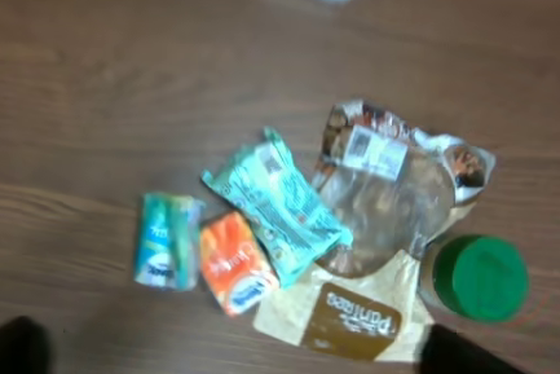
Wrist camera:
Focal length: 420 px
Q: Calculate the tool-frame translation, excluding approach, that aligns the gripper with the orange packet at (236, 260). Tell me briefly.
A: Go 0.5 centimetres to the right and 13.2 centimetres down.
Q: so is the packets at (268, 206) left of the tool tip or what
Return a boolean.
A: false
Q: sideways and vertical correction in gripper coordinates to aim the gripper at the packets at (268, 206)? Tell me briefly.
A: Move 3.3 centimetres to the right and 9.6 centimetres down.
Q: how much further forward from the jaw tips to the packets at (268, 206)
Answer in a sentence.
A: Moving straight along its axis, the tool tip reaches the level of the packets at (268, 206) after 24.9 centimetres.
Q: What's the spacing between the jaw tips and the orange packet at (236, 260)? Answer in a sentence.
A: Right now, the orange packet at (236, 260) is 25.6 centimetres from the gripper tips.
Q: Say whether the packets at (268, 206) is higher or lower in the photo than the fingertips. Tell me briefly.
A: The packets at (268, 206) is higher in the photo.
